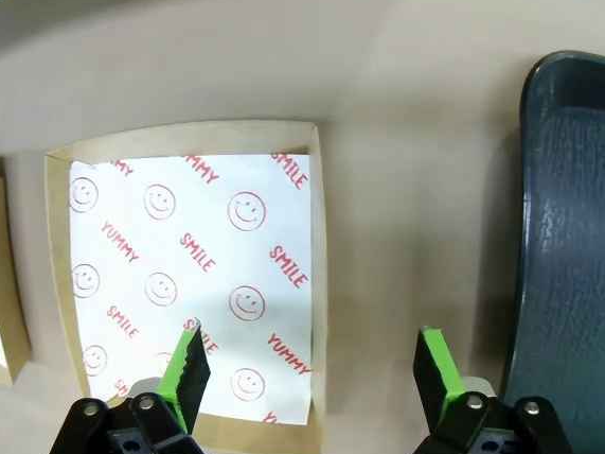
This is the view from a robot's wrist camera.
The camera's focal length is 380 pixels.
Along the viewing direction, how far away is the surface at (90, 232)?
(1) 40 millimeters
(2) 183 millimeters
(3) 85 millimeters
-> 2
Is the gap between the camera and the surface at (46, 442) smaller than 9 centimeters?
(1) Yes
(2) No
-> 2
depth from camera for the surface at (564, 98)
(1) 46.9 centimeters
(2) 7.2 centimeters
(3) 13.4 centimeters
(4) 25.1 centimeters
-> 3
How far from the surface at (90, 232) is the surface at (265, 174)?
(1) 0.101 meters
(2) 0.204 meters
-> 1
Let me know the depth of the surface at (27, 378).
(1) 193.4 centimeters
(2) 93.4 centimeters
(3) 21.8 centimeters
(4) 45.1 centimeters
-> 3
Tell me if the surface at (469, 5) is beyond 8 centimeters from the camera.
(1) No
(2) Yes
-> 2
